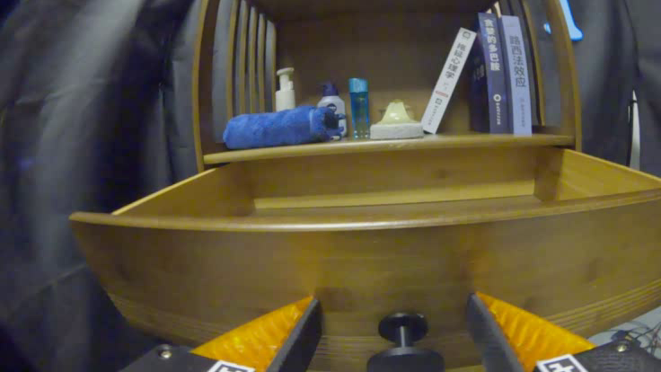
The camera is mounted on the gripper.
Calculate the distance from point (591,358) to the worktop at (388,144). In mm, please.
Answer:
325mm
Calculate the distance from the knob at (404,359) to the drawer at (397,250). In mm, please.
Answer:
61mm
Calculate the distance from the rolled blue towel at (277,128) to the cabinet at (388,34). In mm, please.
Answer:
434mm
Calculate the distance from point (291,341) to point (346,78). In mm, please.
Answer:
668mm
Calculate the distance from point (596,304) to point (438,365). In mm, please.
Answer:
125mm
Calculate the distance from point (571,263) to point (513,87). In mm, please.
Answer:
399mm
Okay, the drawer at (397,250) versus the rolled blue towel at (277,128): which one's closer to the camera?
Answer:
The drawer is nearer.
